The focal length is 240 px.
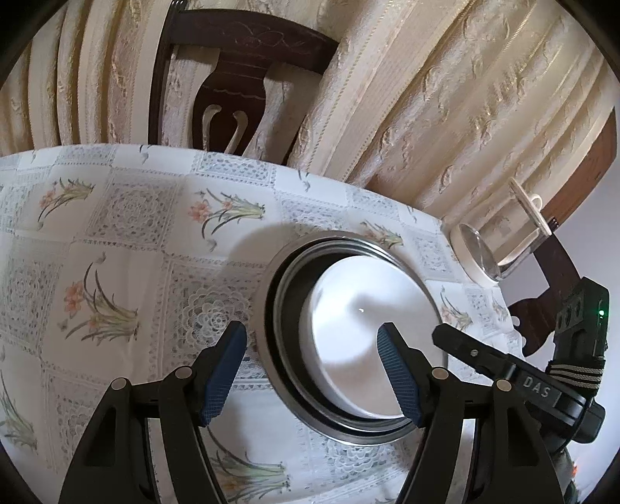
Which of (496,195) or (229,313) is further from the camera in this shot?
(496,195)

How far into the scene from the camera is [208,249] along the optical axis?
0.193 metres

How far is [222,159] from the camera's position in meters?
0.247

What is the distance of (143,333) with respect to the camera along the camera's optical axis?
0.133m

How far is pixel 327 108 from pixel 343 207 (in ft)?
0.711

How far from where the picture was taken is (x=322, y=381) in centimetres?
11.5

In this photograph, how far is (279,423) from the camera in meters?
0.139

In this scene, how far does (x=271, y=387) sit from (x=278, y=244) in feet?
0.428

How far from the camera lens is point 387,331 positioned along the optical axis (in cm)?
10.4

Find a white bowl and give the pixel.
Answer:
(360,329)

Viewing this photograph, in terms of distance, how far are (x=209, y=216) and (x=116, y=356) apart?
15.1cm

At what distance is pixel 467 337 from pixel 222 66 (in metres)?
0.568

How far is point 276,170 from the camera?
0.904ft

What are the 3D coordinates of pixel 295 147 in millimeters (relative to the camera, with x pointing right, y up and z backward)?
(-32, 235, -448)

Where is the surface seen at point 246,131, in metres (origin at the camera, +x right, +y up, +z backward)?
(-0.143, 0.295, -0.464)

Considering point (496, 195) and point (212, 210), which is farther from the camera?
point (496, 195)

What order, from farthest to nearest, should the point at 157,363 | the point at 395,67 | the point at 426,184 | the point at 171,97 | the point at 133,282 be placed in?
the point at 426,184 > the point at 171,97 > the point at 395,67 > the point at 133,282 > the point at 157,363

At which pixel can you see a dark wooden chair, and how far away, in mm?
(240,77), 361 mm

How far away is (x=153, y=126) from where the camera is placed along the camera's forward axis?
0.394 metres
